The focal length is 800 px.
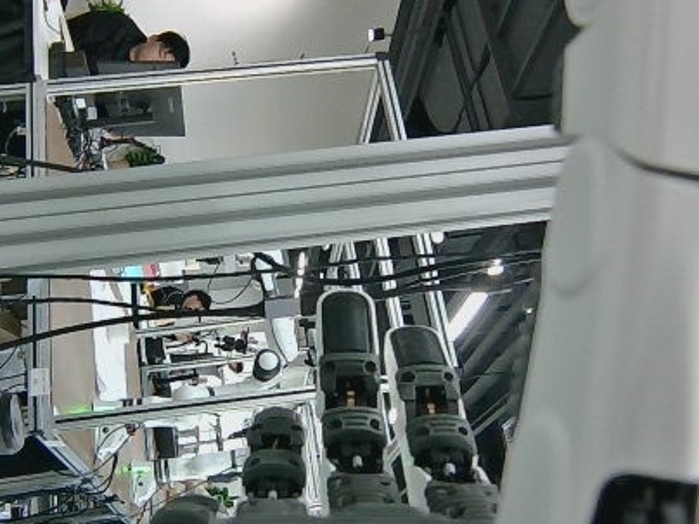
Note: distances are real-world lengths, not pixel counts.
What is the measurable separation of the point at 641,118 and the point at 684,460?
0.04 metres

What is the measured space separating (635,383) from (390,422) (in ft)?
0.56

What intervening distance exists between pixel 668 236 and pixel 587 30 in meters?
0.03

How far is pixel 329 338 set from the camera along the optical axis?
0.843 feet

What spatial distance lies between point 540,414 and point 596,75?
0.04 meters

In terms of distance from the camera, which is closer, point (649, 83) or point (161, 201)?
point (649, 83)

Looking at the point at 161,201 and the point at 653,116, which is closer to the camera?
the point at 653,116

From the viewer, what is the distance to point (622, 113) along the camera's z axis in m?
0.10

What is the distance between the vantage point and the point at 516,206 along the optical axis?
551mm

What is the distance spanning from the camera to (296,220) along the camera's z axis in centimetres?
52.3

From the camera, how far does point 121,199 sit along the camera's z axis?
51.3 centimetres

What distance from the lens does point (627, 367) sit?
9.1 centimetres

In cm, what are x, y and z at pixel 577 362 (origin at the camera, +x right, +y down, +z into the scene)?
(2.6, 1.2, 9.4)

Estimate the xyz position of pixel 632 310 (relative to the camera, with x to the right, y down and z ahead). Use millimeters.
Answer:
(31, 5, 91)

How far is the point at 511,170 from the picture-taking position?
0.56 metres

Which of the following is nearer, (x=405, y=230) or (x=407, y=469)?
(x=407, y=469)

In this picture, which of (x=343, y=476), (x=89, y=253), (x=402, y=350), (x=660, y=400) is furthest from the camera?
(x=89, y=253)

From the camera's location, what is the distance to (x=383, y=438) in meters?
0.23

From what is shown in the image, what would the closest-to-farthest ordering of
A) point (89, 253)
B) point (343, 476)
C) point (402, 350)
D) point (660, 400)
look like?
point (660, 400) → point (343, 476) → point (402, 350) → point (89, 253)

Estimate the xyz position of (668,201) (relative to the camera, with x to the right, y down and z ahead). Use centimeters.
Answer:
(3.5, -0.7, 9.3)

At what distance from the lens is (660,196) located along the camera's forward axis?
0.09 meters
